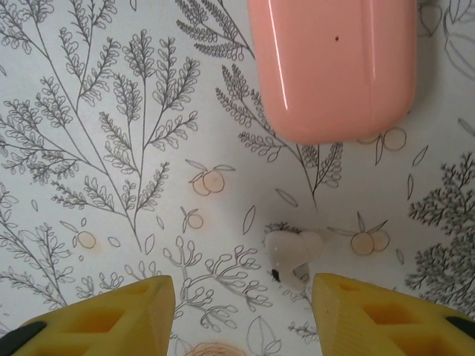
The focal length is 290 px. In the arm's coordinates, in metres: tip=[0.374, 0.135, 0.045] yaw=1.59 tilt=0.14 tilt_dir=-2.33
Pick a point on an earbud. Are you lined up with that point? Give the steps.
Earbud: pixel (292, 250)
Going straight down, the gripper lands at: (249, 236)
Offset right in the image ~ 0.018 m
Offset up in the image ~ -0.005 m
Image right, in the arm's axes = (cos(yaw), sin(yaw)) = (cos(1.59), sin(1.59)) = (-0.019, 1.000)
Image up, in the arm's axes = (-sin(yaw), cos(yaw)) = (-1.000, -0.019)
Move = offset right * image right + offset up * image up = 0.018 * (-0.019, 1.000) + (-0.005) * (-1.000, -0.019) = (0.005, 0.018) m
Goal = tip + move = (0.374, 0.135) + (0.005, 0.018) = (0.379, 0.153) m
Distance to move = sqrt(0.005**2 + 0.018**2) = 0.019 m
Lined up (within 0.02 m)? 0.019 < 0.02, so yes
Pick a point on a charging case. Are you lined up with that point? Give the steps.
Charging case: pixel (337, 59)
Going straight down, the gripper lands at: (249, 236)
Offset right in the image ~ 0.026 m
Offset up in the image ~ 0.068 m
Image right, in the arm's axes = (cos(yaw), sin(yaw)) = (cos(1.59), sin(1.59)) = (-0.019, 1.000)
Image up, in the arm's axes = (-sin(yaw), cos(yaw)) = (-1.000, -0.019)
Move = offset right * image right + offset up * image up = 0.026 * (-0.019, 1.000) + 0.068 * (-1.000, -0.019) = (-0.068, 0.025) m
Goal = tip + move = (0.374, 0.135) + (-0.068, 0.025) = (0.306, 0.160) m
Distance to move = sqrt((-0.068)**2 + 0.025**2) = 0.072 m
Lined up (within 0.02 m)? 0.072 >= 0.02, so no
